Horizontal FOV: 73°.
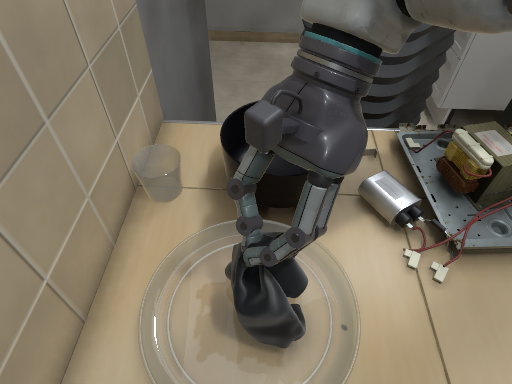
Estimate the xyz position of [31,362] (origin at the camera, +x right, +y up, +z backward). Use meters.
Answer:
(-0.195, -0.148, -0.299)

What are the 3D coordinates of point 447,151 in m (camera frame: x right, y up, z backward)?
(0.277, 0.059, -0.498)

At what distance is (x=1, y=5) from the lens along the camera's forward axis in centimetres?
24.9

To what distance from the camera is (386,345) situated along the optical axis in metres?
0.372

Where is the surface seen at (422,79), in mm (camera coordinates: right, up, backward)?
(435, 294, -900)

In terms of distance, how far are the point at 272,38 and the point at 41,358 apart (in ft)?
9.466

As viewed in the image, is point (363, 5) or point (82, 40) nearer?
point (363, 5)

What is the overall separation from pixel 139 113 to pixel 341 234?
0.346 metres

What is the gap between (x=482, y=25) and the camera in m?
0.170

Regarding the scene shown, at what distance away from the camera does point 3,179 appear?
25.8 cm

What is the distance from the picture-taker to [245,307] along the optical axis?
314 mm

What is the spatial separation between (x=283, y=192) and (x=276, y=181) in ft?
0.079

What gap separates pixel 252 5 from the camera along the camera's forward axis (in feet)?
8.658

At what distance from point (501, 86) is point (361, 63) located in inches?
82.80

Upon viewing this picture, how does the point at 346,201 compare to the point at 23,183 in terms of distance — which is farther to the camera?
the point at 346,201

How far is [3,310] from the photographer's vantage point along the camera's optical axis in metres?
0.264

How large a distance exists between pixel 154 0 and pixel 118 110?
0.255 m

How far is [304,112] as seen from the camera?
239 mm

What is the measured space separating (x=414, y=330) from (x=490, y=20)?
1.074ft

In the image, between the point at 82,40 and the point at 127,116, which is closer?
the point at 82,40

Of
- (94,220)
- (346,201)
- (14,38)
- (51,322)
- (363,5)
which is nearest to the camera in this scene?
(363,5)

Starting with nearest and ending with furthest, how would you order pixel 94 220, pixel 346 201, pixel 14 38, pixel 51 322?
pixel 14 38 → pixel 51 322 → pixel 94 220 → pixel 346 201

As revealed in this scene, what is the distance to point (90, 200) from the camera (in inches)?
15.22
